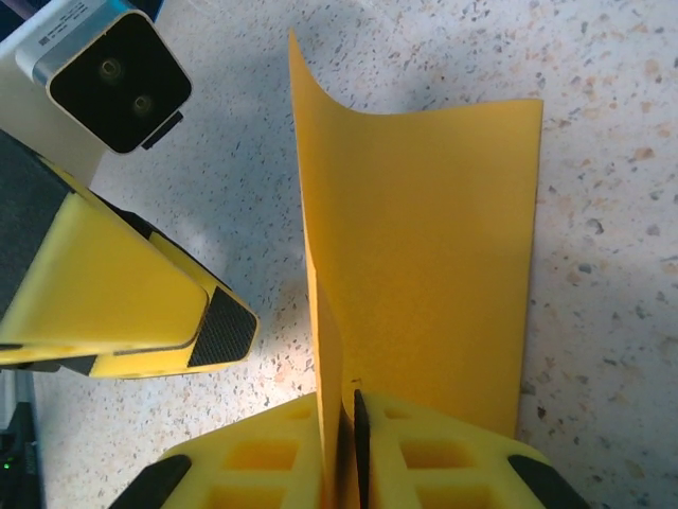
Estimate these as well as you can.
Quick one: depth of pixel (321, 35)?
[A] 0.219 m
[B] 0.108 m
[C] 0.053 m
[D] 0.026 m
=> [A] 0.219 m
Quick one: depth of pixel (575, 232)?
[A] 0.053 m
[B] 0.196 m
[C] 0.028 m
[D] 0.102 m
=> [D] 0.102 m
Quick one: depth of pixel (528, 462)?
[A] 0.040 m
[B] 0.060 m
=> [B] 0.060 m
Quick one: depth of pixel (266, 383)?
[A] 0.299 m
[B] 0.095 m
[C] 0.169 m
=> [C] 0.169 m
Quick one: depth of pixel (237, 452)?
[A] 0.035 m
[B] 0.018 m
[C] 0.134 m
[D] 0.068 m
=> [D] 0.068 m
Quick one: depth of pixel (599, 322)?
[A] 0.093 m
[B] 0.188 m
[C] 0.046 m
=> [A] 0.093 m
